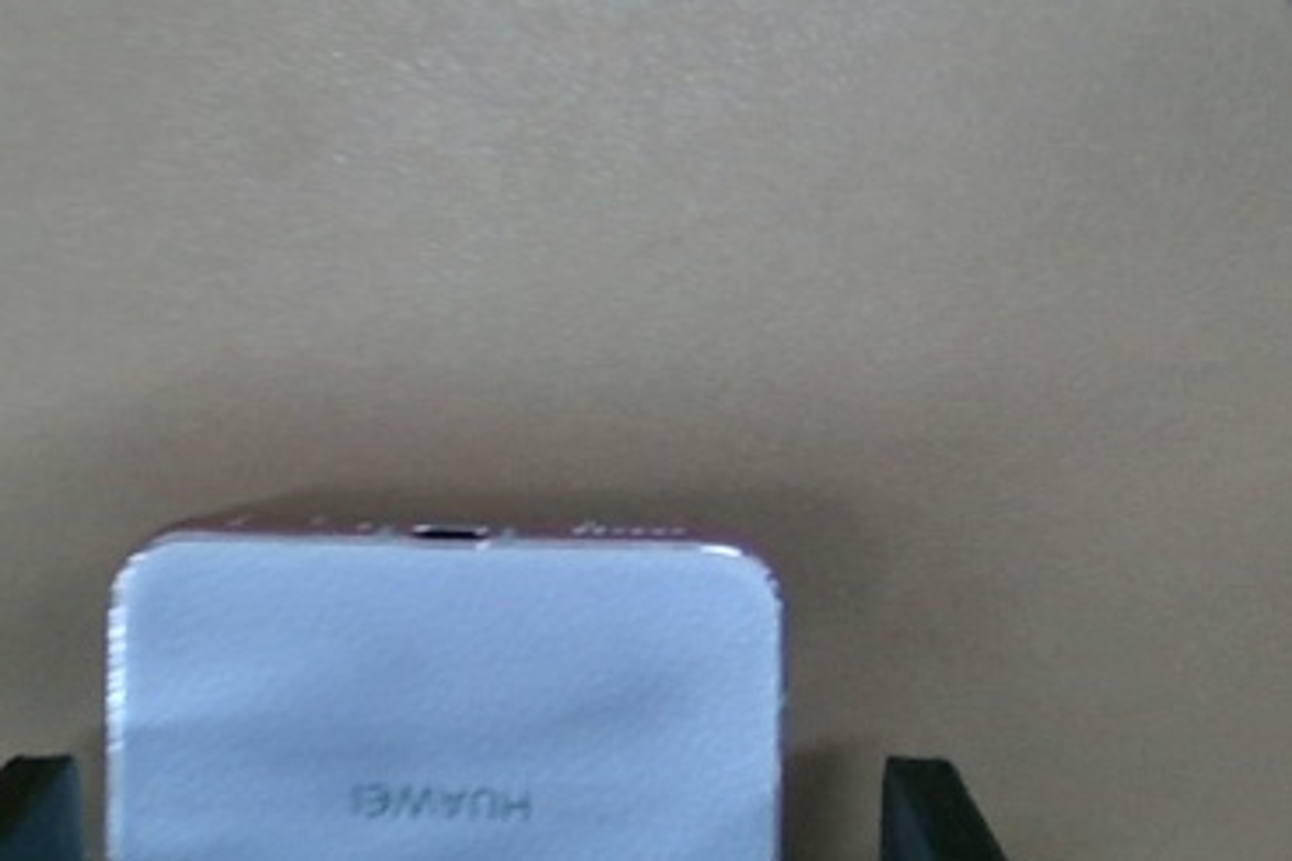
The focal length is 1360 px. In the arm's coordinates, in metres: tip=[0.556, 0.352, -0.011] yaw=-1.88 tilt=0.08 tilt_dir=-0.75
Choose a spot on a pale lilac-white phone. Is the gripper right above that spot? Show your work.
Pale lilac-white phone: at (449, 827)
Going straight down, the gripper lands at: (482, 790)
Gap right in the image ≈ -0.002 m
Gap up in the image ≈ 0.004 m
Image right, in the arm's axes = (cos(yaw), sin(yaw)) = (cos(-1.88), sin(-1.88)) = (-0.304, -0.953)
Image up, in the arm's axes = (-sin(yaw), cos(yaw)) = (0.953, -0.304)
Move = gap right × image right + gap up × image up = -0.002 × (-0.304, -0.953) + 0.004 × (0.953, -0.304) = (0.004, 0.001) m
Goal = tip + move = (0.556, 0.352) + (0.004, 0.001) = (0.560, 0.353) m
Length of the move = √(0.004² + 0.001²) = 0.004 m
Lined up (within 0.02 m)? 0.004 < 0.02, so yes
